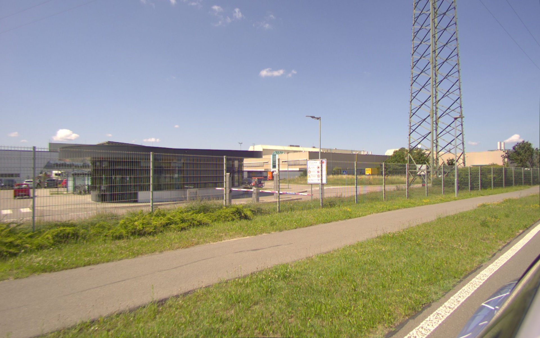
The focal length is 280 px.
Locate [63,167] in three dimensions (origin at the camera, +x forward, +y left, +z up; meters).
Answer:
(6.29, 4.56, -0.03)

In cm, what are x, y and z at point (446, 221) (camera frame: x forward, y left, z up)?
(824, -531, -157)

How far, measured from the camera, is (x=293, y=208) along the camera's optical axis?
11.4 m

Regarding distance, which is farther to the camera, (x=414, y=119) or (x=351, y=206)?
(x=414, y=119)

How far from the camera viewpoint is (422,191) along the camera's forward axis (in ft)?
63.8

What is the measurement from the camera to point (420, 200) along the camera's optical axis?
48.9 feet

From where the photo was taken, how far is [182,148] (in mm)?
24115

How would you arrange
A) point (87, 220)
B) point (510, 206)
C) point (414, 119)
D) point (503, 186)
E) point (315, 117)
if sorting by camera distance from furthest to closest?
point (414, 119) > point (503, 186) > point (315, 117) > point (510, 206) > point (87, 220)

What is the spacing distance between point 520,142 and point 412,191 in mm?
27206

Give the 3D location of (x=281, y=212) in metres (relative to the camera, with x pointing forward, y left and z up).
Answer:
(10.47, -0.56, -1.70)

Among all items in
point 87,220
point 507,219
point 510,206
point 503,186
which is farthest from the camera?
point 503,186

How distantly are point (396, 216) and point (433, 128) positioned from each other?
22677 mm

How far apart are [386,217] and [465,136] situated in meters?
25.3

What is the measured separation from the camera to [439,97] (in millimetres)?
31852

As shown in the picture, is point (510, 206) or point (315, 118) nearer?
point (510, 206)

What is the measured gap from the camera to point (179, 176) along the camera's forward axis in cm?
827

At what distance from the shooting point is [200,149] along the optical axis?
25.5 meters

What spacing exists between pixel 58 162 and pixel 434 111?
31085 millimetres

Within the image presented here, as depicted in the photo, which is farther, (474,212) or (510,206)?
(510,206)

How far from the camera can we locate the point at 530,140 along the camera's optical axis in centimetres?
3539

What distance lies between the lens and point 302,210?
1040 cm

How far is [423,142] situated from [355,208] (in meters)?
22.2

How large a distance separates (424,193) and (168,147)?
1951 centimetres
